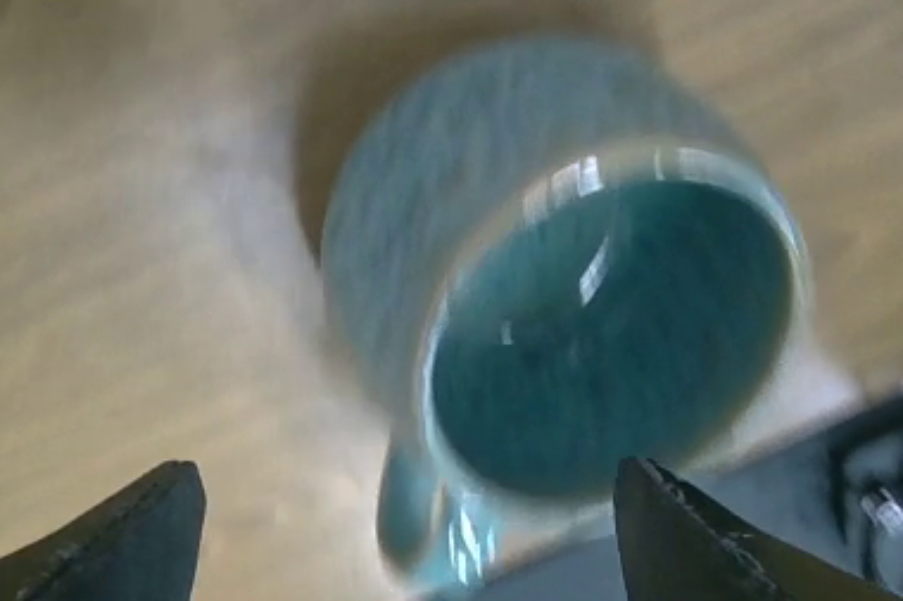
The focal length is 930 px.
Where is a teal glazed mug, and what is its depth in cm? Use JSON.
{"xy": [564, 257], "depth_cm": 25.5}
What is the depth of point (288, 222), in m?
0.255
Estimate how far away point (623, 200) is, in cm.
23.8
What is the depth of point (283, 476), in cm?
30.0
